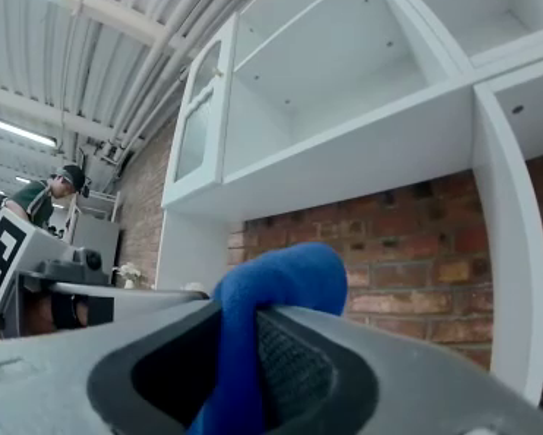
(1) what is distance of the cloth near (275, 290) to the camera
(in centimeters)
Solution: 11.1 cm
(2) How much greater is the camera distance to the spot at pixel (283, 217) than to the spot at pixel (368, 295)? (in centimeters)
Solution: 22.2 cm
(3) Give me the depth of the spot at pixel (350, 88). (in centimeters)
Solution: 53.0 cm
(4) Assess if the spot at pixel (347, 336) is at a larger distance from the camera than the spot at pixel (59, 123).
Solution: no
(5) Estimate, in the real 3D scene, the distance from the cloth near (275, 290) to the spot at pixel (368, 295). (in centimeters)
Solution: 47.0 cm
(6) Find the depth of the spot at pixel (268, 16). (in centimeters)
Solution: 57.5 cm
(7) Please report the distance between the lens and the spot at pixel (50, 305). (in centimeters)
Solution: 11.0 cm
